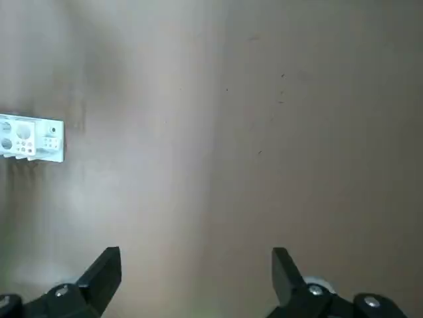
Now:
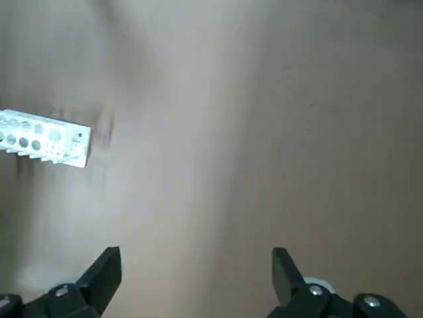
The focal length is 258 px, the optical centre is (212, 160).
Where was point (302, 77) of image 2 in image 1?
[270, 50]
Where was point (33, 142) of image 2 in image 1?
[4, 141]
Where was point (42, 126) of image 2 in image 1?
[9, 123]
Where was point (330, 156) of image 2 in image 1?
[305, 128]
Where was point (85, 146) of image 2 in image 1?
[61, 140]
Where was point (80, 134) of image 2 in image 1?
[53, 129]
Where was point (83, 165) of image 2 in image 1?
[61, 160]
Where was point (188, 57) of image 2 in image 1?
[152, 40]
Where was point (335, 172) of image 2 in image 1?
[311, 145]
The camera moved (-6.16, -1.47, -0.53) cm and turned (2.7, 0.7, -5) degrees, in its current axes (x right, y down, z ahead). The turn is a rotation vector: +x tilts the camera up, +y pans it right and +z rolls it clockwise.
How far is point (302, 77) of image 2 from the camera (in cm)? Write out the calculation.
Same point in image 1: (270, 50)
Lens distortion: small
Without the rotation = (270, 50) rotated by (-2.7, -0.7, 5) degrees = (274, 70)
Parallax in x = 274 − 302 = -28 px
Pixels from centre = 274 − 212 = 62 px
Depth = (focal length × move right − pixels from centre × move ahead) / parallax = (258 × (-6.16) − 62 × (-0.53)) / (-28) = (-1589.28 − (-32.86)) / (-28) = -1556.42 / (-28) = 55.6 cm
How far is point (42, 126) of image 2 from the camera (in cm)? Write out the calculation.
Same point in image 1: (9, 123)
Lens distortion: small
Without the rotation = (9, 123) rotated by (-2.7, -0.7, 5) degrees = (9, 117)
Parallax in x = 9 − 42 = -33 px
Pixels from centre = 9 − 212 = -203 px
Depth = (focal length × move right − pixels from centre × move ahead) / parallax = (258 × (-6.16) − (-203) × (-0.53)) / (-33) = (-1589.28 − 107.59) / (-33) = -1696.87 / (-33) = 51.4 cm
